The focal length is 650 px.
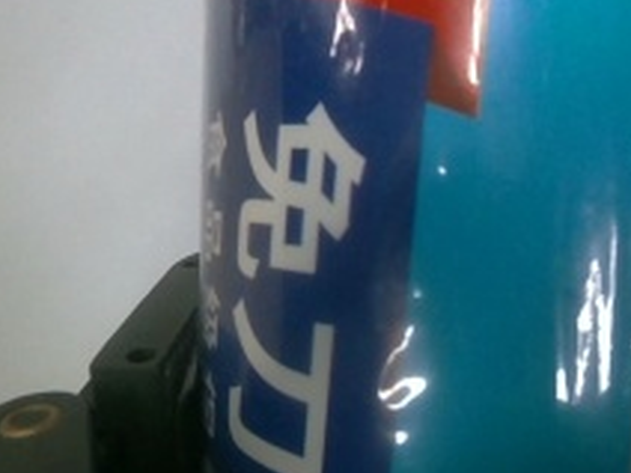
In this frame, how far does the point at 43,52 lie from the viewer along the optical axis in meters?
0.263

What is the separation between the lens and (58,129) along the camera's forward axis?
0.261m

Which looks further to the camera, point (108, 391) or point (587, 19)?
point (108, 391)

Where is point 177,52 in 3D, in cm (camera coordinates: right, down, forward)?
(-5.5, -7.4, 26.6)

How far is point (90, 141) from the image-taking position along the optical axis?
261 millimetres

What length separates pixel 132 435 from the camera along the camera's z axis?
0.072 metres

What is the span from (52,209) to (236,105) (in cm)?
22.0

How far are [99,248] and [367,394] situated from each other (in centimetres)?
22.3

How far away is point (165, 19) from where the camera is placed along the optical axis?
0.875 ft

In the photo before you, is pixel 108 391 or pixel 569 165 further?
pixel 108 391

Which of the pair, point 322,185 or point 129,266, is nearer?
point 322,185

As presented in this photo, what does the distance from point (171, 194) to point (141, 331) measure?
0.188 metres

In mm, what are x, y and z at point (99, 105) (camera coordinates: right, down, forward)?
(-84, -51, 262)

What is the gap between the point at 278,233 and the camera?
0.056m

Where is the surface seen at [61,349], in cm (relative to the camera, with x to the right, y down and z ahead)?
(-9.6, 4.3, 25.4)

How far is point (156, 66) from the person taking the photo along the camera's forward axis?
10.43 inches

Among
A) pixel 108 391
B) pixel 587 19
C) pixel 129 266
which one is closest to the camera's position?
pixel 587 19

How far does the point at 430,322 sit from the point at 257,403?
1.9cm

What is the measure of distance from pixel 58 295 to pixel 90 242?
0.077 feet

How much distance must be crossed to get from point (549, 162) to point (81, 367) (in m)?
0.239

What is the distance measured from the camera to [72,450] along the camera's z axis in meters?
0.064

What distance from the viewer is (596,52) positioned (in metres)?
0.046

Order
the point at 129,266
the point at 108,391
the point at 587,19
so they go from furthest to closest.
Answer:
the point at 129,266 > the point at 108,391 > the point at 587,19
